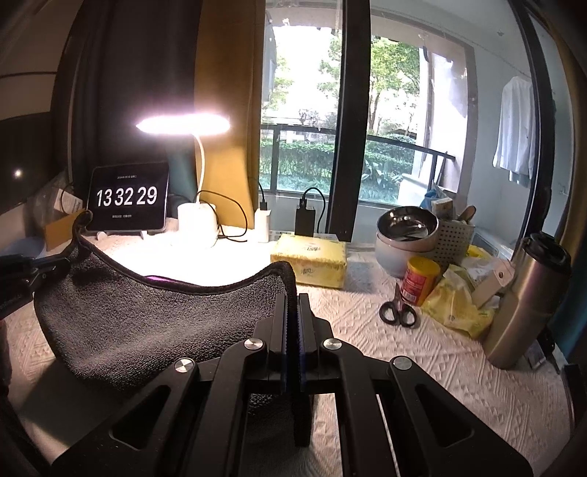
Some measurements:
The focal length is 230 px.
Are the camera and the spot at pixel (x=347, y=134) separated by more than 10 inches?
Yes.
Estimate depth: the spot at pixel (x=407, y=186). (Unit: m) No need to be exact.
That's 2.20 metres.
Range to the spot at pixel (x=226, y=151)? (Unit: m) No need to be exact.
Its depth is about 0.42 metres.
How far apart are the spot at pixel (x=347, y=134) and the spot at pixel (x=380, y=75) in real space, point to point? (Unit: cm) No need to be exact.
It comes to 202 centimetres.
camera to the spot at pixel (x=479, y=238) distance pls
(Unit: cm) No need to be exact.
Maybe 171 centimetres.
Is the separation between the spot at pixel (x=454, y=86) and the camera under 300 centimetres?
Yes.
